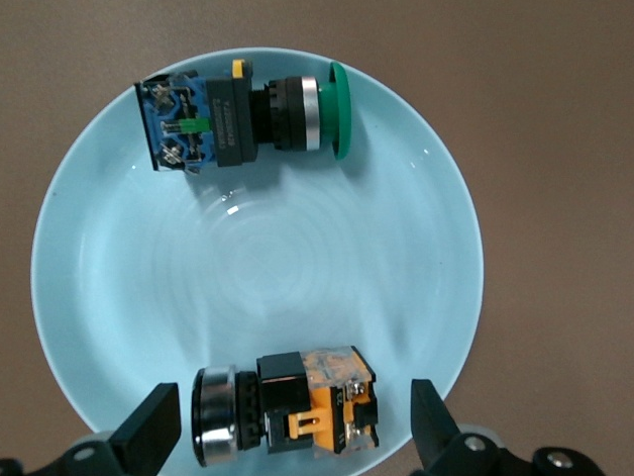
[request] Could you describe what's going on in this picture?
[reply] A round, pale blue plate sits on a plain brown surface, seen from above. Two electrical parts that look like push-button switches rest on it, one with a green end near the top and one with an orange body near the bottom. Two black gripper fingers reach in from the lower edge.
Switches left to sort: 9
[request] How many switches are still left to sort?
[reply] There are 9 switches left to sort.
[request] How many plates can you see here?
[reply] Just one.
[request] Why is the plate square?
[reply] It isn't square; it's round.
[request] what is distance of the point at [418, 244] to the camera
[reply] It's roughly 0.177 m from the lens.
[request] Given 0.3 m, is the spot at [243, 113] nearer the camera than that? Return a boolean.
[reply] true
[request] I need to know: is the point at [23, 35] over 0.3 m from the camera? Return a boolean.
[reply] false
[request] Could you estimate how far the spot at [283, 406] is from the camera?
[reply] Maybe 0.142 m.
